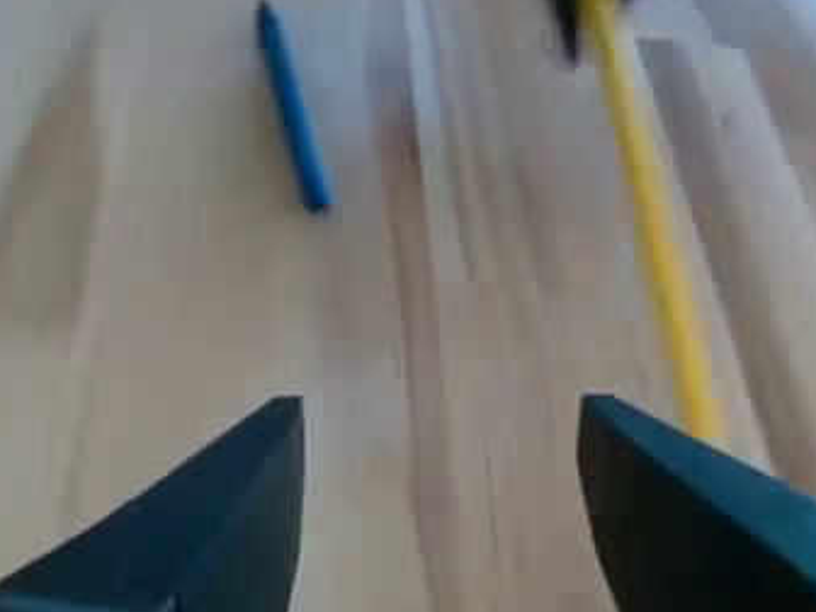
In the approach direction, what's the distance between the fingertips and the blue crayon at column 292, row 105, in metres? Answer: 0.146 metres forward.
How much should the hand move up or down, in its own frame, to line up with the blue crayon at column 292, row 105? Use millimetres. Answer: It's 25 millimetres up.
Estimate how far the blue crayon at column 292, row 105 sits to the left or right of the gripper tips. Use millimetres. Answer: Something like 37 millimetres to the left.
